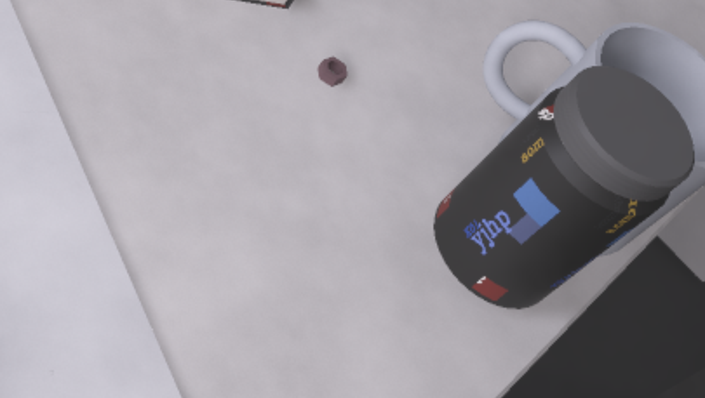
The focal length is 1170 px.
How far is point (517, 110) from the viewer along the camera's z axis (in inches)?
24.07

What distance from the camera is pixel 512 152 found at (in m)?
0.515

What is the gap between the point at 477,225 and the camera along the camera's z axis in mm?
534

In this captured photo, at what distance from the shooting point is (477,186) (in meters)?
0.535

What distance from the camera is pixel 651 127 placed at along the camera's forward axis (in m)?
0.501

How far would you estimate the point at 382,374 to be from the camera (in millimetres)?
513

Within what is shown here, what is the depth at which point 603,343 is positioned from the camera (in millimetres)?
1902

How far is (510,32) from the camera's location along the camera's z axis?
23.04 inches

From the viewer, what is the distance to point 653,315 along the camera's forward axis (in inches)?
78.28
